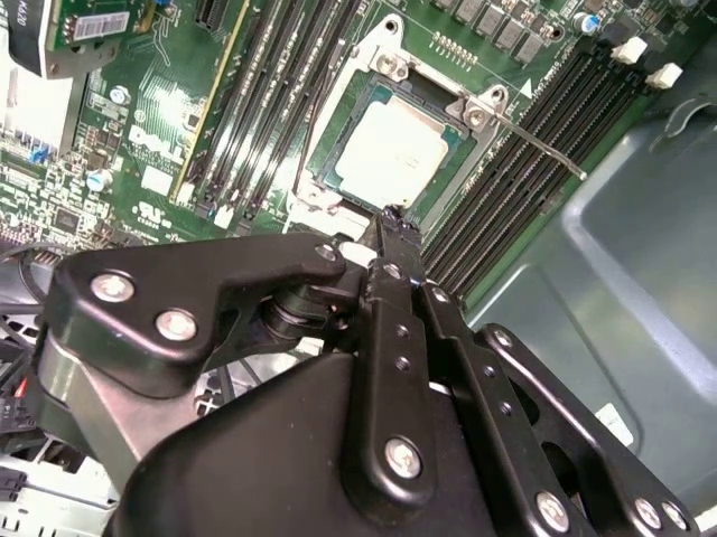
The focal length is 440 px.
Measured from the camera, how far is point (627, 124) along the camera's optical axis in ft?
0.669

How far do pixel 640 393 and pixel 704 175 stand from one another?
8.8 cm

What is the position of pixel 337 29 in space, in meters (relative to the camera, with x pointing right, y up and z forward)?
(-0.008, 0.099, 0.184)

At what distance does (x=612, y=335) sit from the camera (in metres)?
0.169

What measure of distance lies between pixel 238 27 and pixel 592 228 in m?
0.175

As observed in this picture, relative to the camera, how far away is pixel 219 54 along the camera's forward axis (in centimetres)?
19.0

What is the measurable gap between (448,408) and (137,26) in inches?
6.94

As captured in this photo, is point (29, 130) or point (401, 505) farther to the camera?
point (29, 130)

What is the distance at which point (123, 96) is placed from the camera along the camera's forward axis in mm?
196

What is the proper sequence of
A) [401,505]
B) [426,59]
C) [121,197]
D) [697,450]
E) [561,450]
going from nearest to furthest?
[401,505] < [561,450] < [697,450] < [426,59] < [121,197]

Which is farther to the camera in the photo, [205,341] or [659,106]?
[659,106]

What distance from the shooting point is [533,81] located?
0.194 m

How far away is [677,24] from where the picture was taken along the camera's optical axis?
18.3 cm

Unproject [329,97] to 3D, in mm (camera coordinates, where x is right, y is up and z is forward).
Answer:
(-12, 75, 198)

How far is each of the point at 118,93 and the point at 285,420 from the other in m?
0.190

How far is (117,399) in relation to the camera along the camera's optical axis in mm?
63

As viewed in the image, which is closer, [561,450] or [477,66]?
[561,450]

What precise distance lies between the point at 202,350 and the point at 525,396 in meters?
0.079

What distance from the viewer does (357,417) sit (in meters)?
0.069

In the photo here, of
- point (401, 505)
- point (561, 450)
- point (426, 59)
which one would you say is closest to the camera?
point (401, 505)

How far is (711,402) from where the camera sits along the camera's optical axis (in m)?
0.128

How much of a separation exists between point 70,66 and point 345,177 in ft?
0.374

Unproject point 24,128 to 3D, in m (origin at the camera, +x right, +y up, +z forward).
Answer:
(-0.152, 0.063, 0.200)
